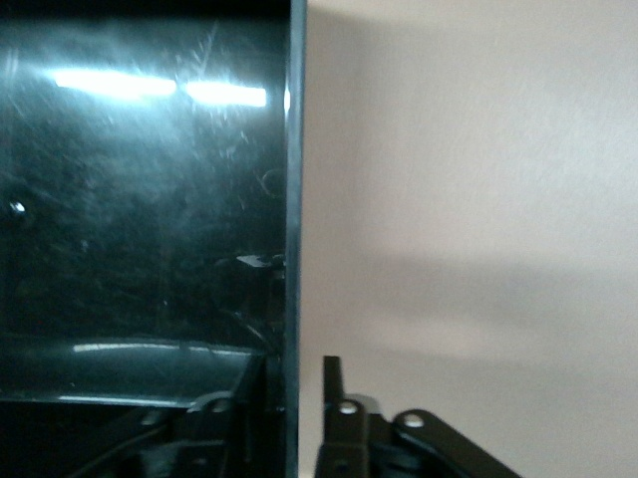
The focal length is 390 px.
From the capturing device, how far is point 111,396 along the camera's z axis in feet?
0.593

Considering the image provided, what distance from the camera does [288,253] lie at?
0.564ft

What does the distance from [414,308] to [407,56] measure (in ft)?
0.416

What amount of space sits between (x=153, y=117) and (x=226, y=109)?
0.106 feet

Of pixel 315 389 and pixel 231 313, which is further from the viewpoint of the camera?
pixel 315 389

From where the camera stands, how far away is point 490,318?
203 mm

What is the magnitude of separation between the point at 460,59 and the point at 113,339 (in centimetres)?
21.2

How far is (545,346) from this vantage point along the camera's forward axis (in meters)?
0.204

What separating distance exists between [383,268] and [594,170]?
11.6 centimetres

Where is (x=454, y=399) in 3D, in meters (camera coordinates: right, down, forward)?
(0.072, 0.087, 0.209)

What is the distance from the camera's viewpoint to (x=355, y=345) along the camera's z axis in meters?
0.206

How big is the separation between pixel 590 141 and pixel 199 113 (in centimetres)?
18.8

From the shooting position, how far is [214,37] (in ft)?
0.541

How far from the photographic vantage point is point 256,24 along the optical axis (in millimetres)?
166

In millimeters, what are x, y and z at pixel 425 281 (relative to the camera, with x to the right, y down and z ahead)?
(54, 21, 201)

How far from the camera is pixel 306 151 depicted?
0.194 metres

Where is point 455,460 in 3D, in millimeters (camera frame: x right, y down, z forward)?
(33, 54, 94)

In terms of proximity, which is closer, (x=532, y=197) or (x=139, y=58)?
(x=139, y=58)

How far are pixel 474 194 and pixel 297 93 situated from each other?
0.100m

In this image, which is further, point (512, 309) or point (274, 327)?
point (512, 309)

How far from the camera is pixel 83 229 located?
0.569 ft
